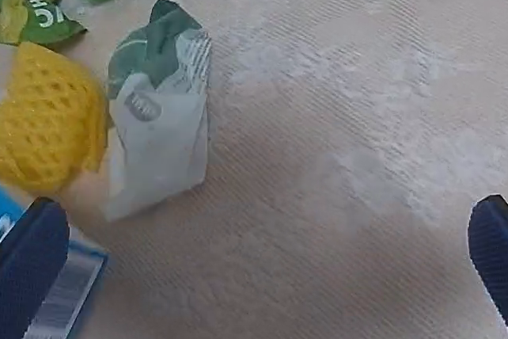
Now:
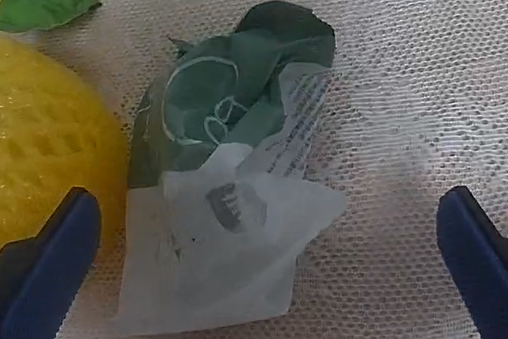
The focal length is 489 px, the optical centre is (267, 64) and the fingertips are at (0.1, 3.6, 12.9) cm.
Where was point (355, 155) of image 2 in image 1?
[241, 88]
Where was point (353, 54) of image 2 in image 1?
[240, 33]
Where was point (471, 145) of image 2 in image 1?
[312, 70]
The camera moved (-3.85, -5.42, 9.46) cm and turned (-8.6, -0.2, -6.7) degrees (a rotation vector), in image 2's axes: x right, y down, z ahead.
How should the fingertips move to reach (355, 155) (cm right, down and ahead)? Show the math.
Match in image 1: (241, 88)
Lens distortion: small
Corrected for the turn = (241, 88) rotated by (8.6, 0.2, 6.7) degrees = (244, 11)
Shift in y = 11 - 155 = -144 px
Pixels from centre = 11 - 64 = -53 px
Depth = (focal length · move down - pixels from centre · move ahead) / shift = (489 · (-5.42) - (-53) · 9.46) / (-144) = (-2650.38 - (-501.38)) / (-144) = -2149 / (-144) = 14.9 cm
Right of the camera = (x - centre x) · depth / focal length = (355 - 267) · 14.9 / 489 = 2.7 cm
Down from the camera = (y - centre y) · depth / focal length = (155 - 64) · 14.9 / 489 = 2.8 cm
Offset = (right, down, depth) - fingertips = (2.7, 2.8, 14.9) - (0.1, 3.6, 12.9) = (2.6, -0.8, 2.0) cm
Between the fingers? no
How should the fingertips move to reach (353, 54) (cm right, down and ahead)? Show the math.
Match in image 1: (240, 33)
Lens distortion: small
Corrected for the turn = (240, 33) rotated by (8.6, 0.2, 6.7) degrees = (249, -45)
Shift in x = 249 - 353 = -104 px
Pixels from centre = 249 - 267 = -18 px
Depth = (focal length · move right - pixels from centre · move ahead) / shift = (489 · (-3.85) - (-18) · 9.46) / (-104) = (-1882.65 - (-170.28)) / (-104) = -1712.37 / (-104) = 16.5 cm
Right of the camera = (x - centre x) · depth / focal length = (353 - 267) · 16.5 / 489 = 2.9 cm
Down from the camera = (y - centre y) · depth / focal length = (54 - 64) · 16.5 / 489 = -0.3 cm
Offset = (right, down, depth) - fingertips = (2.9, -0.3, 16.5) - (0.1, 3.6, 12.9) = (2.8, -3.9, 3.6) cm
Between the fingers? no
